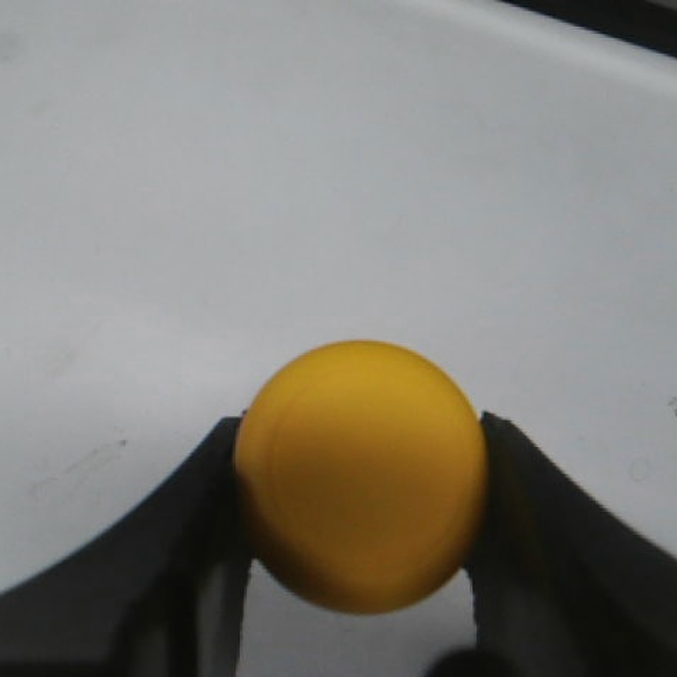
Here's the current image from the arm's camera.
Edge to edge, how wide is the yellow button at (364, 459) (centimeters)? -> 3.7 centimeters or so.
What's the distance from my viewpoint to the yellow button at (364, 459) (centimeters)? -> Roughly 10.2 centimeters.
